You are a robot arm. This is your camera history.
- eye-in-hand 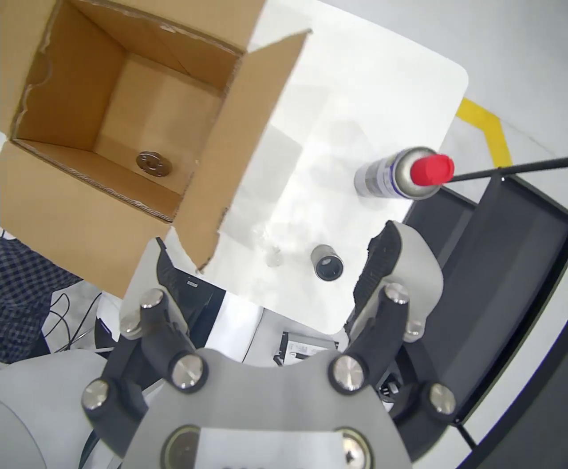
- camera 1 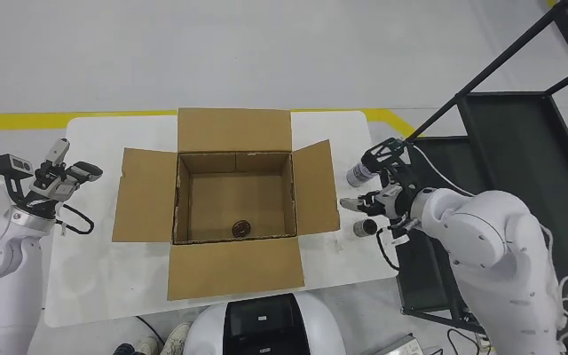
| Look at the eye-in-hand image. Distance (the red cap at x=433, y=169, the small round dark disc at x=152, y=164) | 44.7 centimetres |
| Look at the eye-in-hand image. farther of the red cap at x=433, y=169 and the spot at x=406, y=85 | The spot at x=406, y=85 |
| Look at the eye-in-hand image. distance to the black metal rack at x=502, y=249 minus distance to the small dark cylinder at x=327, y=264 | 22.8 centimetres |
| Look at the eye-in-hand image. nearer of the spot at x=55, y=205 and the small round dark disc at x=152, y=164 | The spot at x=55, y=205 |
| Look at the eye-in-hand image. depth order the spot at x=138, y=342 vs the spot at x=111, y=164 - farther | The spot at x=111, y=164 |
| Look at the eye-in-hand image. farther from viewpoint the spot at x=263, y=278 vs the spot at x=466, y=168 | The spot at x=466, y=168 |
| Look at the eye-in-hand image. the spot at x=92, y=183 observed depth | 28.8 centimetres |
